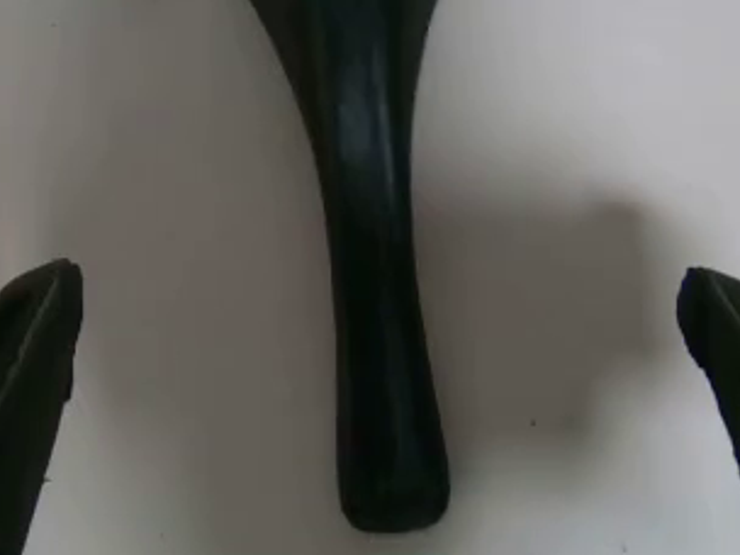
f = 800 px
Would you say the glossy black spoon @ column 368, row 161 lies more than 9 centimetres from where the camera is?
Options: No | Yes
Yes
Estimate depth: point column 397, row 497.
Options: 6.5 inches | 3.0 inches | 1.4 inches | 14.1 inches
6.5 inches
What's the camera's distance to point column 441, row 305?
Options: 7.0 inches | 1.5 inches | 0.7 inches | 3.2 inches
7.0 inches
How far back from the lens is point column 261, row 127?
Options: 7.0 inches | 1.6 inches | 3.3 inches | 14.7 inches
7.0 inches
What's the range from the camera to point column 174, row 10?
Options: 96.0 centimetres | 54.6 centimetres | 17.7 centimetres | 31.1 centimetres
17.7 centimetres
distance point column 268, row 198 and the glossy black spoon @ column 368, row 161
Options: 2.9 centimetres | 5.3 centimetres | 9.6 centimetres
2.9 centimetres
